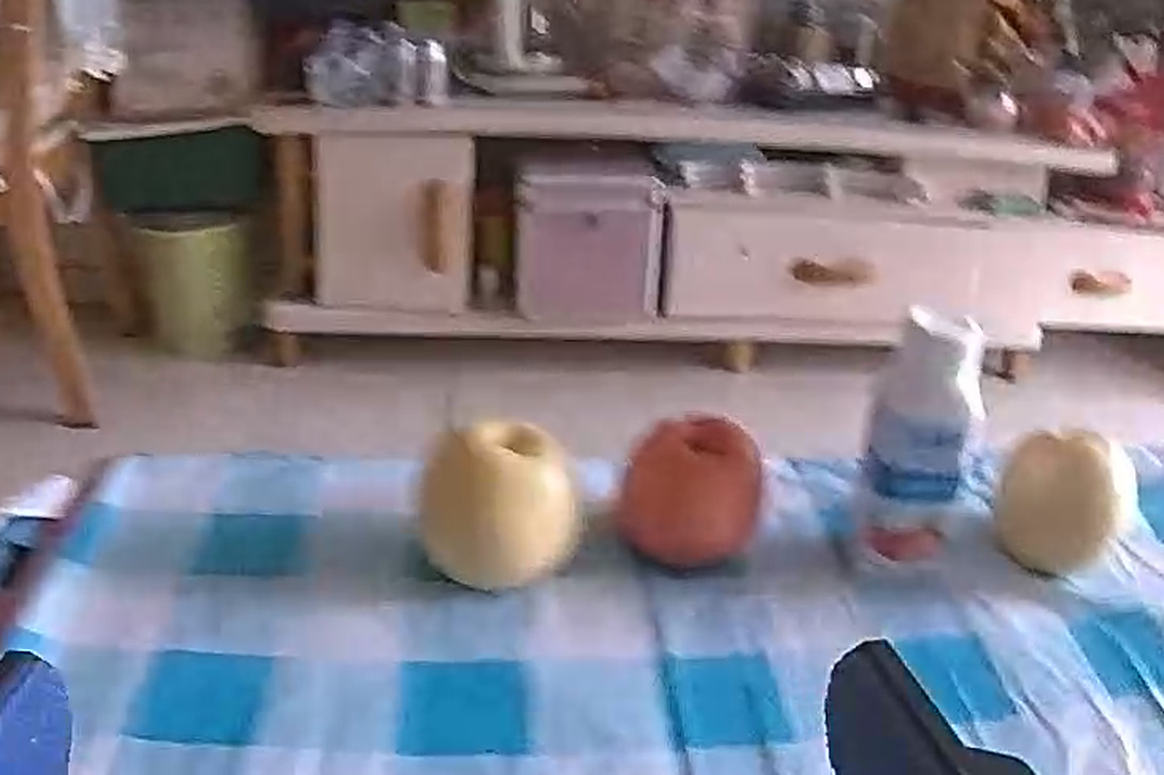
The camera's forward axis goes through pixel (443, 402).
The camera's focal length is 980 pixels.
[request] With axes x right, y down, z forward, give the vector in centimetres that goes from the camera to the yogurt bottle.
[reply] (21.7, 0.9, 41.2)
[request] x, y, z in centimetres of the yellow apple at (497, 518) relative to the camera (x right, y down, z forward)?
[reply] (1.8, 5.6, 43.2)
